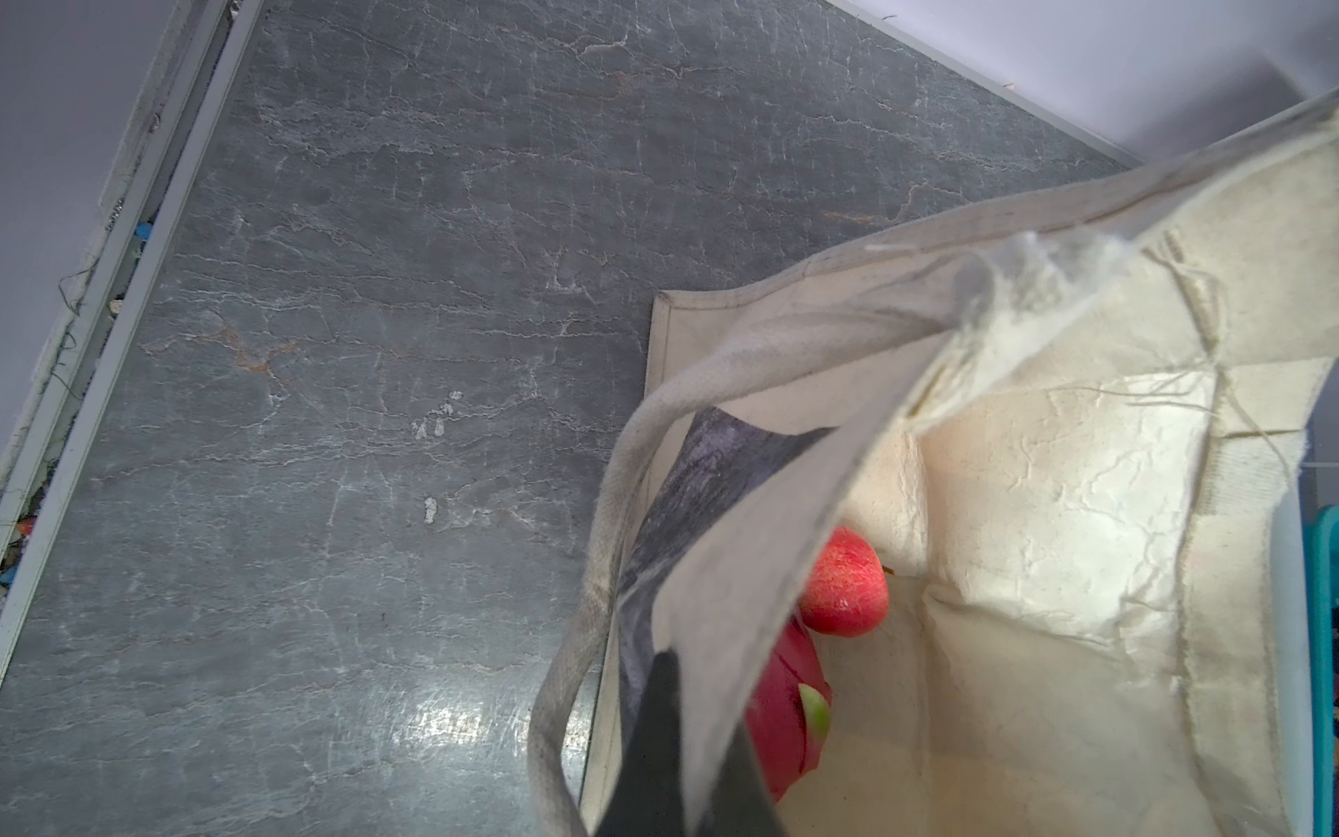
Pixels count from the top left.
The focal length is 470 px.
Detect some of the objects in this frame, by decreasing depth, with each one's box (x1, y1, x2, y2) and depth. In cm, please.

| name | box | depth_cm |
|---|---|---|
| red apple | [798, 527, 889, 637] | 26.9 |
| red apple | [745, 617, 832, 801] | 23.7 |

